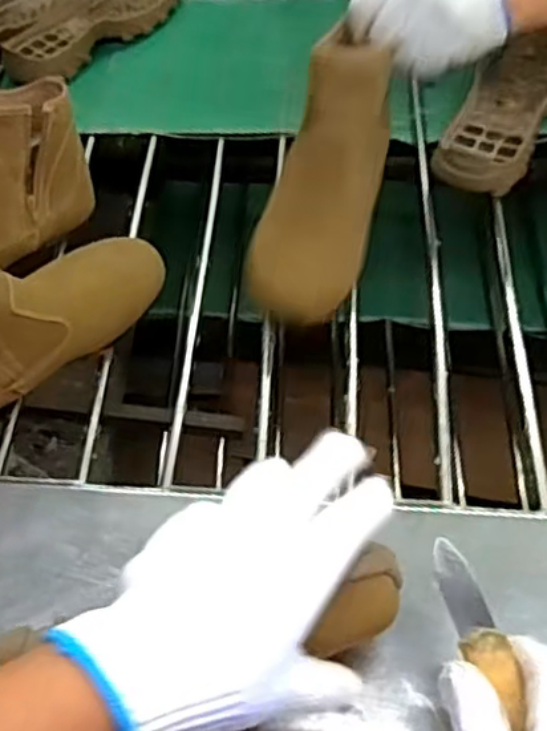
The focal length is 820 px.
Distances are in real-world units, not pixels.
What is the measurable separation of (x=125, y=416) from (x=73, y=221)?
253 mm

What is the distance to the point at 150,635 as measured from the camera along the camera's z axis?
1.247 ft

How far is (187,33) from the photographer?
1.004 metres

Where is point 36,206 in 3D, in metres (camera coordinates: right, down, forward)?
(-0.218, -0.144, 0.731)

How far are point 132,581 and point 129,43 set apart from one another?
2.508ft

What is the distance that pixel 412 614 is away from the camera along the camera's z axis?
1.832 feet

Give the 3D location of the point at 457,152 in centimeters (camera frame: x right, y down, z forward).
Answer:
(17.4, -20.9, 85.5)

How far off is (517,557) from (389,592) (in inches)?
5.24

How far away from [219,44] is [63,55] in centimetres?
18.9

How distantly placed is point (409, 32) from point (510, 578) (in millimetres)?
442

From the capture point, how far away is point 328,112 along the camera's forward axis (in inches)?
27.76

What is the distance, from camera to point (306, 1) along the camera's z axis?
1044mm

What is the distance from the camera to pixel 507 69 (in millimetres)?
941

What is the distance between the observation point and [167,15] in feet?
3.326

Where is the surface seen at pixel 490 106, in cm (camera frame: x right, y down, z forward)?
(21.4, -26.4, 89.5)

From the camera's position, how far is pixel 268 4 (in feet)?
3.410

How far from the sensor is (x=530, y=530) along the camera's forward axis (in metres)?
0.589

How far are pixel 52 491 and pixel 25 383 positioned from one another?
10.5cm
